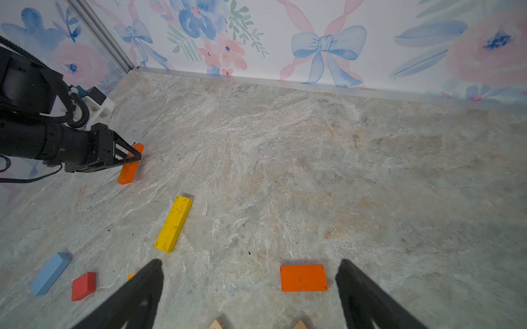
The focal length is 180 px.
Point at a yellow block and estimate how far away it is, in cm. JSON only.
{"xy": [176, 217], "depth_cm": 33.4}
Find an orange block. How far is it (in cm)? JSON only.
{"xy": [302, 278], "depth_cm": 25.3}
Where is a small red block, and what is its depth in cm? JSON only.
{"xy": [85, 283], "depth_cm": 31.2}
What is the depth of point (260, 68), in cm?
49.2
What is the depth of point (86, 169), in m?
0.330
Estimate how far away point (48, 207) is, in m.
0.427
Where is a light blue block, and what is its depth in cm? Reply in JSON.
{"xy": [48, 275], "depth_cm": 33.3}
